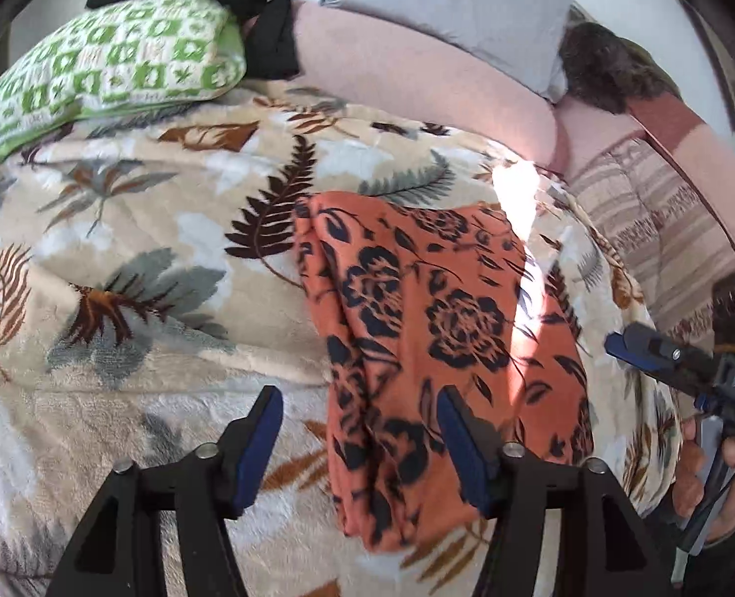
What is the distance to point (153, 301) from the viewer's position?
0.181 m

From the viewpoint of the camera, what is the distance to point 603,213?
55.2cm

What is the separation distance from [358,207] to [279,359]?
12.1cm

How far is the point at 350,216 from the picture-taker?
0.671 feet

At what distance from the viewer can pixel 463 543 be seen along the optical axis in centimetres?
15.1

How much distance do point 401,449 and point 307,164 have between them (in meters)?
0.316

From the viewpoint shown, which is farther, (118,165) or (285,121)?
(285,121)

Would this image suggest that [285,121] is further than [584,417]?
Yes

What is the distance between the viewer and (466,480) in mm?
75

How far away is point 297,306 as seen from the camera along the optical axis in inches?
8.68

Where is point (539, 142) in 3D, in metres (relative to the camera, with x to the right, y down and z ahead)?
(0.408, -0.374, 0.566)

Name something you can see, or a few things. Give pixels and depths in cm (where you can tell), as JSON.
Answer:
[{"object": "leaf-print blanket", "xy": [126, 280], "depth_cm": 17.9}, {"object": "green patterned pillow", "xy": [107, 67]}, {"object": "orange floral cloth", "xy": [438, 329], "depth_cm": 18.8}, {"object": "pink headboard", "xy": [418, 77], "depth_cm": 44.9}]

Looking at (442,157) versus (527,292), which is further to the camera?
(442,157)

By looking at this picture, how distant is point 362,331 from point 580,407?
0.204 m

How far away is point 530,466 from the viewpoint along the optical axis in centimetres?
6.4

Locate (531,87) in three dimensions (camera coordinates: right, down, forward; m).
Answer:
(0.419, -0.538, 0.546)

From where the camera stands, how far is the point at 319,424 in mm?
176

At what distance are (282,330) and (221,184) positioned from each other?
0.587 ft
